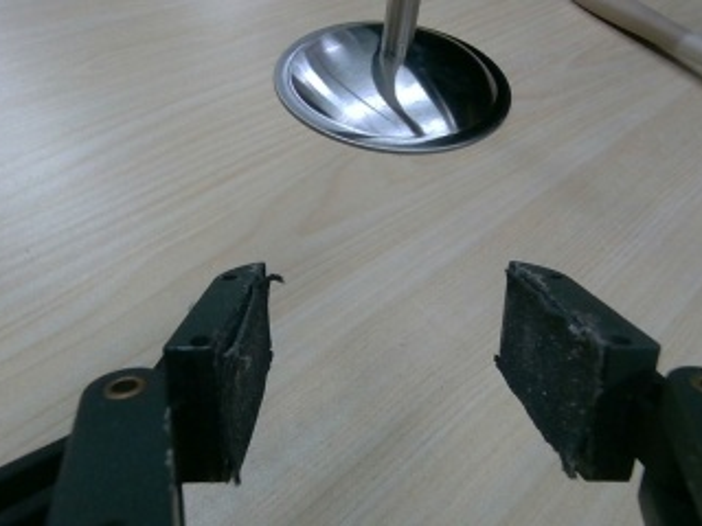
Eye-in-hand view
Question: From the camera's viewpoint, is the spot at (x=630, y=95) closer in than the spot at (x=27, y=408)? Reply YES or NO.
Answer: NO

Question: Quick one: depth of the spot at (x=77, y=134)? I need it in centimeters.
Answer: around 25.5 centimeters

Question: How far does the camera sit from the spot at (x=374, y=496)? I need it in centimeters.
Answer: around 15.0 centimeters

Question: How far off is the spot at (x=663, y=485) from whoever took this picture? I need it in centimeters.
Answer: around 6.4 centimeters

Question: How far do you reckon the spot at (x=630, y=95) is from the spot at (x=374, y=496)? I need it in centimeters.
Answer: around 32.1 centimeters

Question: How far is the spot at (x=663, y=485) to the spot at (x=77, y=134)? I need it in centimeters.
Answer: around 28.7 centimeters

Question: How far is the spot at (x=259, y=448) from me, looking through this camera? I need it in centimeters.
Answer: around 15.6 centimeters

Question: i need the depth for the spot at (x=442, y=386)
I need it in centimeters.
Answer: around 17.6 centimeters

